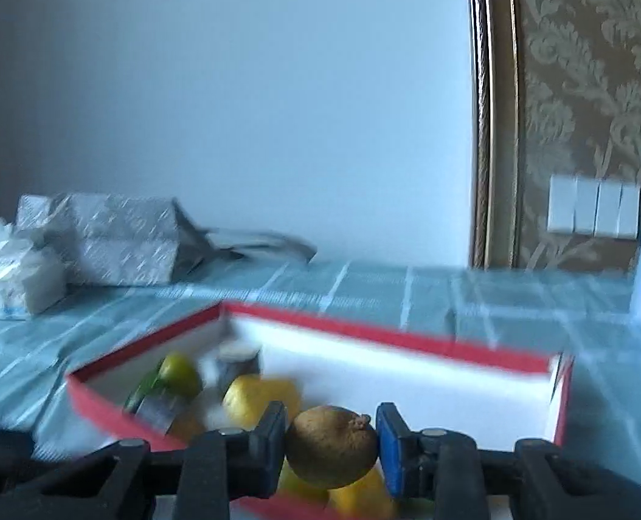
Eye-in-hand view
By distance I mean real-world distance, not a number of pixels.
dist the spot at pixel (197, 75) to the spot at pixel (322, 251) - 41.9 centimeters
the spot at pixel (592, 243) camera distance - 67.4 centimeters
lens-to-spot at pixel (634, 92) distance - 60.1 centimeters
the spot at pixel (174, 254) vs the spot at pixel (273, 85) nearer - the spot at pixel (174, 254)
depth of the spot at pixel (322, 251) - 82.8 centimeters
the spot at pixel (197, 75) camera depth - 80.5 centimeters
true distance the spot at pixel (273, 85) to the spot at pixel (634, 92) - 64.0 centimeters
